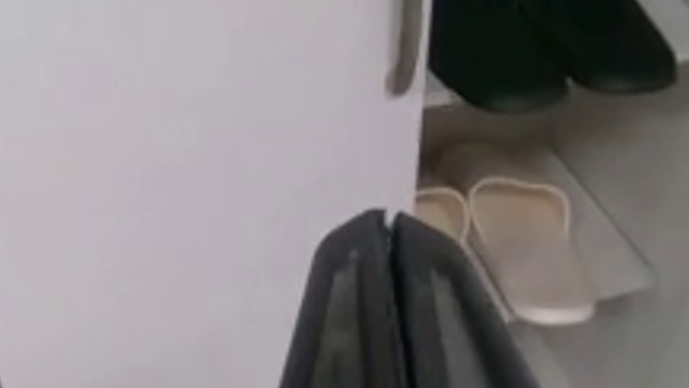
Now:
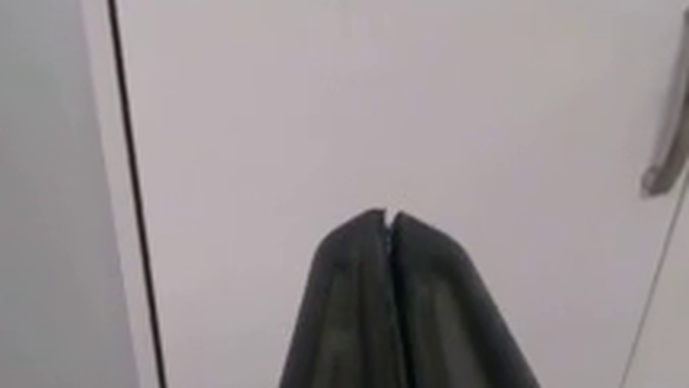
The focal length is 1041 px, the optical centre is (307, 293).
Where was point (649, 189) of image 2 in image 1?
[393, 89]
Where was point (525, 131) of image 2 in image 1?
[269, 44]
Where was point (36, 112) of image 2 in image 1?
out of view
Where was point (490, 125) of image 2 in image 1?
[236, 41]
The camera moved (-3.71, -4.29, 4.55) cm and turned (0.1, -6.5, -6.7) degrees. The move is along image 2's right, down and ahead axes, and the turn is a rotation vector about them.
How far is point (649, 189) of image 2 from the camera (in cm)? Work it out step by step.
Match in image 1: (393, 89)
Lens distortion: small
With the camera's turn undone = (393, 89) rotated by (-0.1, 6.5, 6.7) degrees = (537, 106)
Shift in x = 537 - 649 = -112 px
Pixels from centre = 537 - 307 = 230 px
Depth = (focal length × move right - pixels from centre × move ahead) / shift = (1041 × (-3.71) - 230 × 4.55) / (-112) = (-3862.11 - 1046.5) / (-112) = -4908.61 / (-112) = 43.8 cm
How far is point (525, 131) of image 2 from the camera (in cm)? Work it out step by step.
Match in image 1: (269, 44)
Lens distortion: small
With the camera's turn undone = (269, 44) rotated by (-0.1, 6.5, 6.7) degrees = (416, 49)
Shift in x = 416 - 525 = -109 px
Pixels from centre = 416 - 307 = 109 px
Depth = (focal length × move right - pixels from centre × move ahead) / shift = (1041 × (-3.71) - 109 × 4.55) / (-109) = (-3862.11 - 495.95) / (-109) = -4358.06 / (-109) = 40.0 cm
